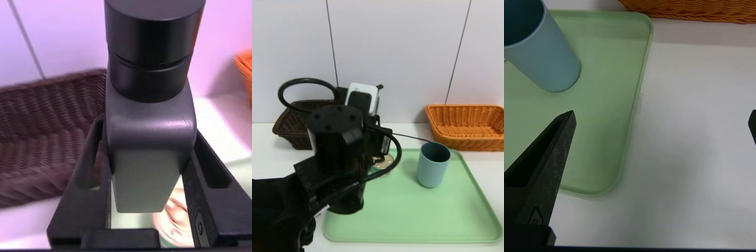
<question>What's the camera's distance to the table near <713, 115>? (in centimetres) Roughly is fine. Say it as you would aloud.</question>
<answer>Twenty-seven centimetres.</answer>
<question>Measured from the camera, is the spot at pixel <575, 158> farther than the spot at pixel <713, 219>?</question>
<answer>Yes.</answer>
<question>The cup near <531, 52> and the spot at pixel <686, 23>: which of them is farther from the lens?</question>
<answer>The spot at pixel <686, 23>.</answer>
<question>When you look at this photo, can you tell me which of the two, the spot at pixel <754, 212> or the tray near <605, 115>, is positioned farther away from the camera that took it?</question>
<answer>The tray near <605, 115>.</answer>
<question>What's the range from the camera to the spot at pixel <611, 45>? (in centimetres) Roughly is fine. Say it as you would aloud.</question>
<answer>Thirty-four centimetres.</answer>
